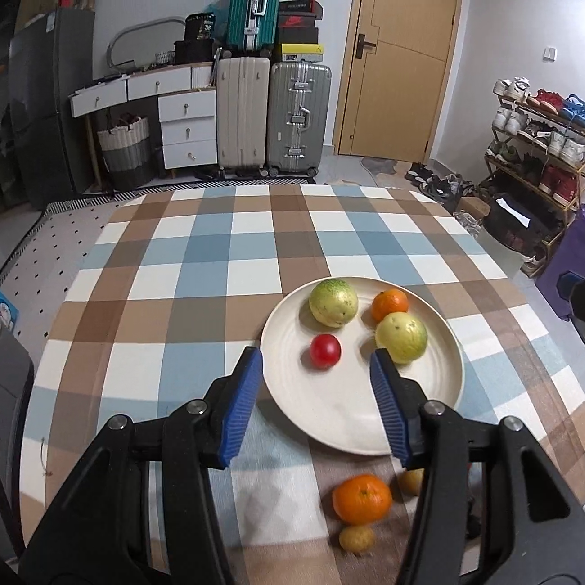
The checked worktop near [216, 279] and the orange near [389, 305]: which of them is farther from the lens? Reply in plain English.
Answer: When the checked worktop near [216, 279] and the orange near [389, 305] are compared by camera distance, the farther is the checked worktop.
I need the width of the tomato near [325, 351]. Reply in plain English.
Answer: The width of the tomato near [325, 351] is 0.029 metres.
Hey, how wide's the green guava near [333, 303]? Reply in plain English.
Answer: Side to side, the width of the green guava near [333, 303] is about 0.049 metres.
